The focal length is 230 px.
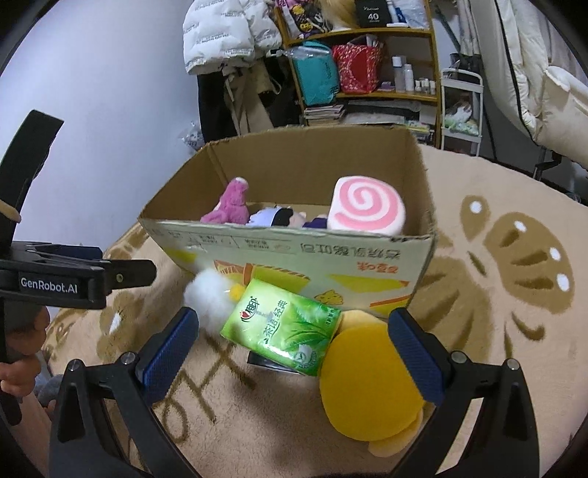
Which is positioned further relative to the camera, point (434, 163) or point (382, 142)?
point (434, 163)

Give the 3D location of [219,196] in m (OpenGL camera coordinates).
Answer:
(-0.103, 0.066, -0.300)

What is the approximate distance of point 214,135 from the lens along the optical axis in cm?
102.8

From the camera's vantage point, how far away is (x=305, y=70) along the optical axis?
0.81 meters

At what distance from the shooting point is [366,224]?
0.13m

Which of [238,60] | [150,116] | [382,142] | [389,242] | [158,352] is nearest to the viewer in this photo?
[158,352]

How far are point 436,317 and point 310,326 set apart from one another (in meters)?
0.12

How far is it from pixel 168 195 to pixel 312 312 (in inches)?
7.51

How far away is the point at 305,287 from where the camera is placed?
0.566 feet

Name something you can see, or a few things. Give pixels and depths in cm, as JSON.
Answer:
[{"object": "open cardboard box", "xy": [294, 254], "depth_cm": 13.8}, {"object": "wooden bookshelf", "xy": [387, 94], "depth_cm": 79.5}, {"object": "white-haired doll", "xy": [276, 217], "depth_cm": 22.3}, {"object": "yellow plush", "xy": [368, 382], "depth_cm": 12.0}, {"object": "pink swirl cushion", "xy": [364, 206], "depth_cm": 14.6}, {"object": "white fluffy ball", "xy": [208, 294], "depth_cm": 18.6}]

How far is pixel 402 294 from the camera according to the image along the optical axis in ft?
0.47

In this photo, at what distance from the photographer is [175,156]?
3.608 feet

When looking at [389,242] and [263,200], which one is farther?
[263,200]

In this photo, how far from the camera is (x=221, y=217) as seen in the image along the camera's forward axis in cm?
23.1

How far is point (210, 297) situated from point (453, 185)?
359mm

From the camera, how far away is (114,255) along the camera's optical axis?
35.6 centimetres

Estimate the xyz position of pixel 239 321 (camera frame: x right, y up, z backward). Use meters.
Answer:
(-0.038, -0.055, -0.153)

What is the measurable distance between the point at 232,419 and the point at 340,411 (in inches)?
3.79
